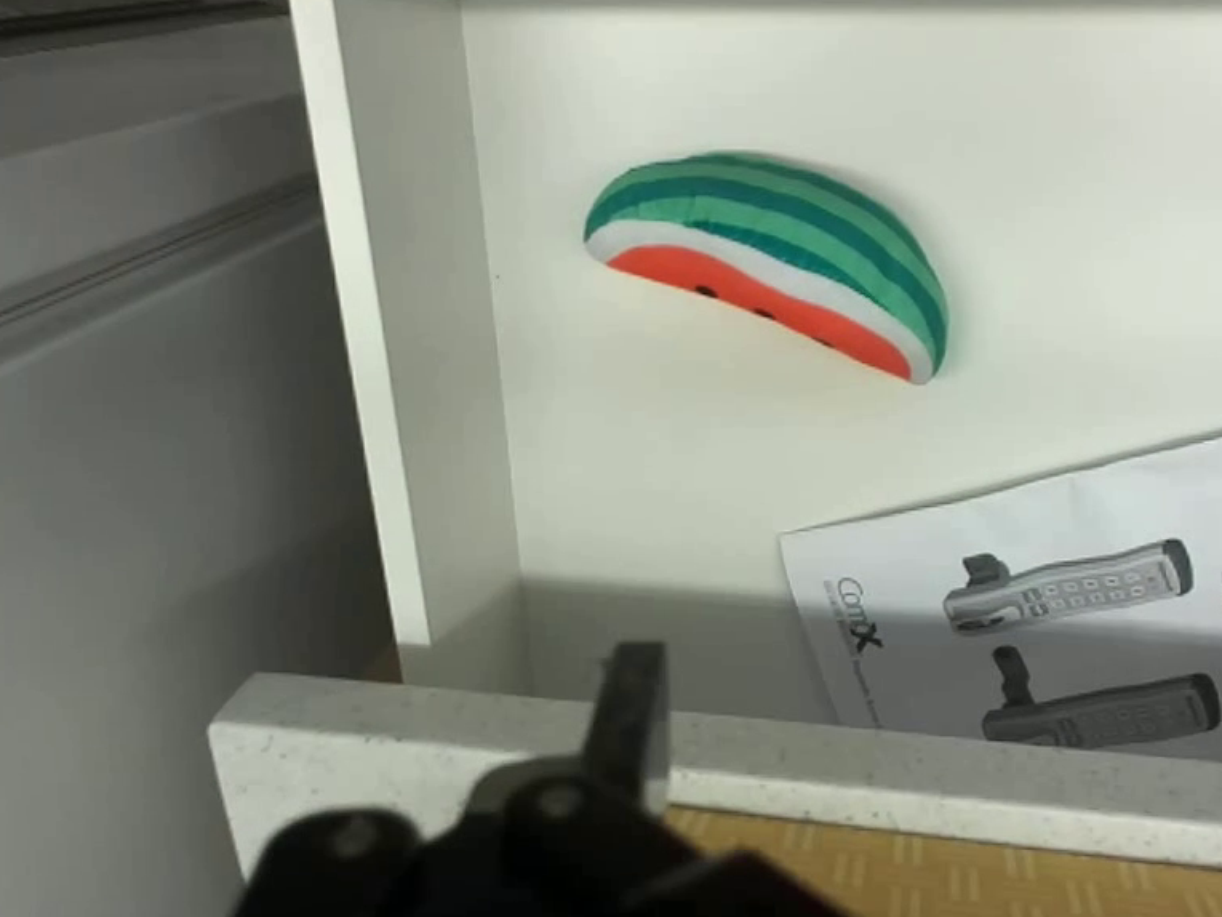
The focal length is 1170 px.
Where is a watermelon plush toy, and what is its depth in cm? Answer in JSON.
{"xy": [771, 258], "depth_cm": 40.0}
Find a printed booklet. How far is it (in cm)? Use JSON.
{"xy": [1082, 592], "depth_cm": 46.6}
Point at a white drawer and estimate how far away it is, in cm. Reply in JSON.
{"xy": [1165, 192], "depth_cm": 39.6}
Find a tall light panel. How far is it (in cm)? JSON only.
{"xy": [13, 672], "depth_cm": 40.0}
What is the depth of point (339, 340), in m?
0.597
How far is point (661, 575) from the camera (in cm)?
50.6
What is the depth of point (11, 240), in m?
0.387
